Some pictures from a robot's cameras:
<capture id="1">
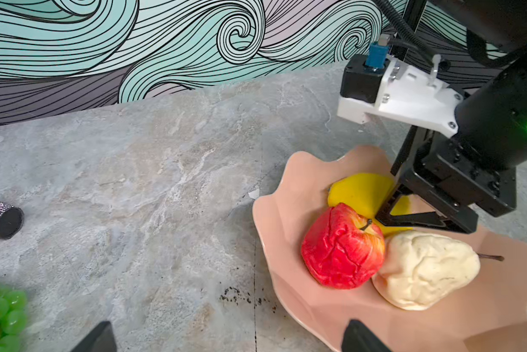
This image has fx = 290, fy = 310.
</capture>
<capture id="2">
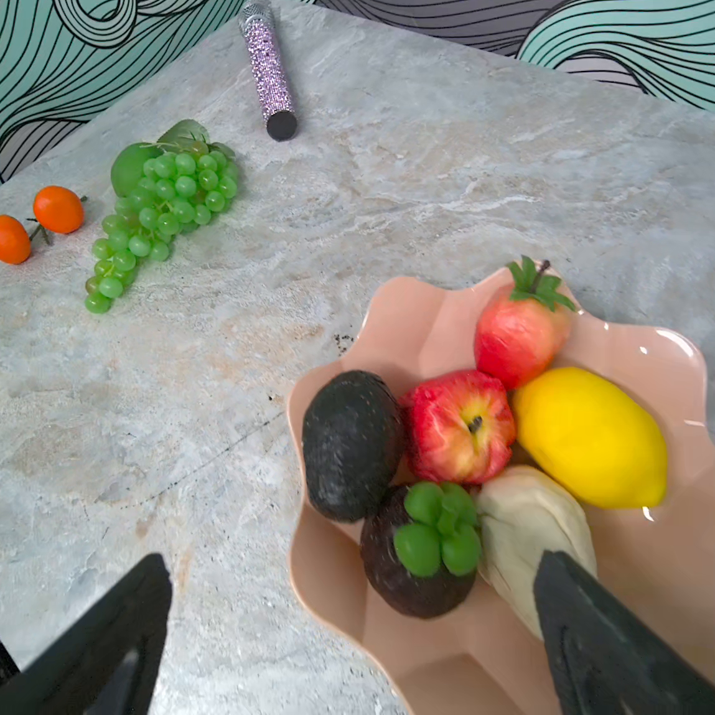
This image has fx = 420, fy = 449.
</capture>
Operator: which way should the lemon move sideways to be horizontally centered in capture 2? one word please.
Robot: left
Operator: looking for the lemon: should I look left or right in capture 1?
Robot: right
